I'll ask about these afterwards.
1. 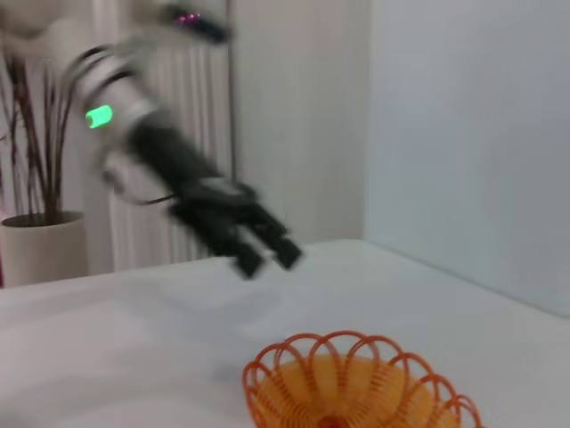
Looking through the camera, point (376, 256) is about 86.1cm away.
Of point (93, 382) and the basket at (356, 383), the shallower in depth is the basket at (356, 383).
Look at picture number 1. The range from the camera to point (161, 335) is 57.8cm.
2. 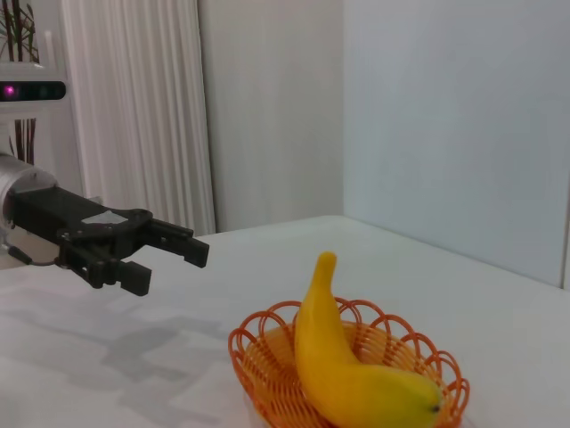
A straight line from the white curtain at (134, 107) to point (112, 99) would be 6.8cm long.
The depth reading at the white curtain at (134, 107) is 164.3cm.
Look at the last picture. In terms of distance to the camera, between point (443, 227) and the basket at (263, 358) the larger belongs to point (443, 227).
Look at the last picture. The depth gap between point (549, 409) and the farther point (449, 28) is 29.8cm.
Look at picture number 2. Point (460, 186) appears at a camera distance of 71.4cm.
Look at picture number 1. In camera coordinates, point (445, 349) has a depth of 53.5cm.
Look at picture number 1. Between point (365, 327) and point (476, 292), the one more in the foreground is point (365, 327).
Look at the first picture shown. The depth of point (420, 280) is 74.1cm.
